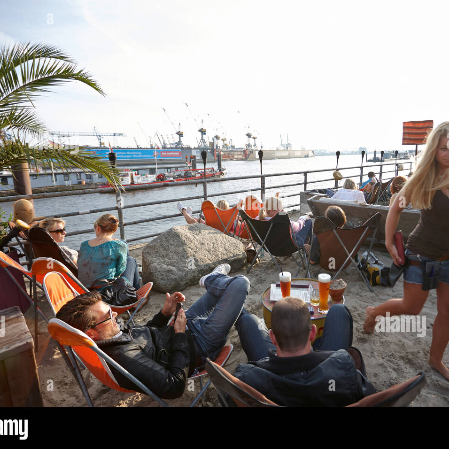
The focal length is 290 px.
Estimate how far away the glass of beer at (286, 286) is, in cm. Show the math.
Edge pixels: (285, 271), (285, 297)
True size ≈ 19.7 cm
Apparent size = 297 - 271 = 26 px
Distance from the camera = focal length × true size / apparent size = 290 × 19.7 / 26 = 219.7 cm
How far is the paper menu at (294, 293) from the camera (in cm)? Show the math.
Edge pixels: (269, 292), (310, 294)
True size ≈ 33.3 cm
Apparent size = √((310 - 269)² + (294 - 292)²) = 41 px
Distance from the camera = focal length × true size / apparent size = 290 × 33.3 / 41 = 235.5 cm
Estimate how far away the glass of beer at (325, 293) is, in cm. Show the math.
Edge pixels: (324, 273), (324, 313)
True size ≈ 29.8 cm
Apparent size = 313 - 273 = 40 px
Distance from the camera = focal length × true size / apparent size = 290 × 29.8 / 40 = 216.1 cm
